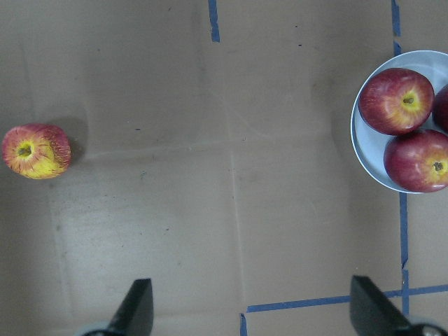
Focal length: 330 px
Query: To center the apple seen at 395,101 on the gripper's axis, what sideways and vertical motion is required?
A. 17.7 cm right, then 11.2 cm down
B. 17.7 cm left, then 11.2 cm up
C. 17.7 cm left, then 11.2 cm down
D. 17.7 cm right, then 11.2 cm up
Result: D
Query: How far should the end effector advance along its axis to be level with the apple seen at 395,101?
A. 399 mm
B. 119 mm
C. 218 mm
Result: C
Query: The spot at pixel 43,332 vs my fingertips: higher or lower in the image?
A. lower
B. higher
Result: A
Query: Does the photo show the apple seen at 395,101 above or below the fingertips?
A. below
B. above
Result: B
